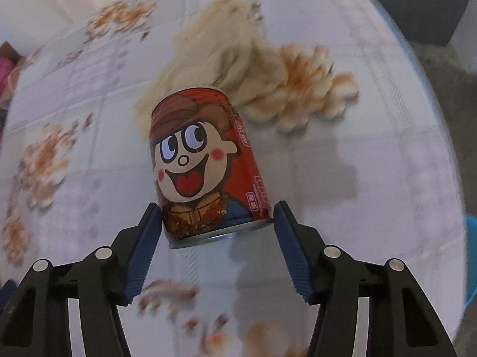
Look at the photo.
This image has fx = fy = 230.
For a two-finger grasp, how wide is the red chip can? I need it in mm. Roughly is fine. It's about 52 mm across.
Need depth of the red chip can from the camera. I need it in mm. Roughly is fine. Somewhere near 102 mm.
